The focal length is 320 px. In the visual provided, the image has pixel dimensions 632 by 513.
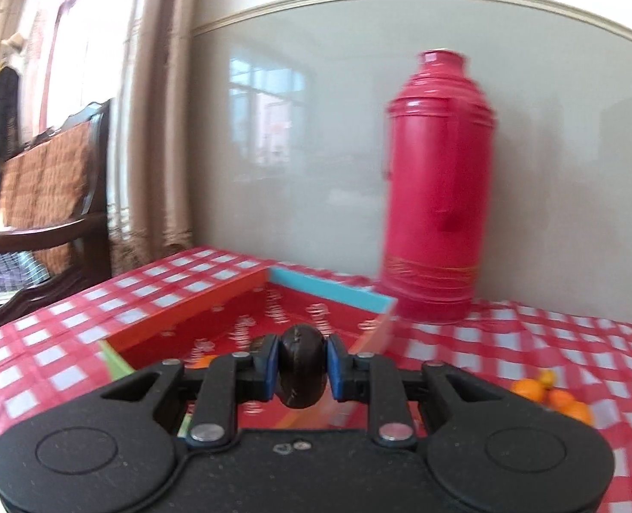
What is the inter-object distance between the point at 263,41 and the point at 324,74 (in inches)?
6.82

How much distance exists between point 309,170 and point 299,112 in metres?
0.118

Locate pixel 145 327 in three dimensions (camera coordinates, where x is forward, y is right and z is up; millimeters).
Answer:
(256, -154, -64)

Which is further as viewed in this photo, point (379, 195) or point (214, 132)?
point (214, 132)

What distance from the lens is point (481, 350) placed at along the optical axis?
0.337 m

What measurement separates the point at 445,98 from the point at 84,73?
1563mm

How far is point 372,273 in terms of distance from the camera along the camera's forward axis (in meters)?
0.585

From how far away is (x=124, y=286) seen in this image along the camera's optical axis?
0.448m

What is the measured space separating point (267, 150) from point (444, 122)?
15.33 inches

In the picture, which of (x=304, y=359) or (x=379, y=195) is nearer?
(x=304, y=359)

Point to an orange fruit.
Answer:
[204,361]

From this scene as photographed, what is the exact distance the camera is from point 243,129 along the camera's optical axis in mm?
632

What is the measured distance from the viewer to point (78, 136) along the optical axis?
703mm

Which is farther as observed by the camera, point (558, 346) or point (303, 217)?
point (303, 217)

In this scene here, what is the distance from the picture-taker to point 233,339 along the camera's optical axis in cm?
34.4

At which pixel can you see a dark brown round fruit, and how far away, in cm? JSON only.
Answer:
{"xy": [301, 363], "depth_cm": 11.5}

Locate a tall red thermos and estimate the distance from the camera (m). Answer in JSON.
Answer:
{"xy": [435, 189], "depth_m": 0.358}

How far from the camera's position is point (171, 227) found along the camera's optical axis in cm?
68.1

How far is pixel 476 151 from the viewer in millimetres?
338

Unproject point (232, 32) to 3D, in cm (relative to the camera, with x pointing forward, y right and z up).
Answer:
(58.6, -18.5, 52.0)

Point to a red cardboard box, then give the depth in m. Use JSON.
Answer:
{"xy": [191, 307], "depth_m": 0.305}
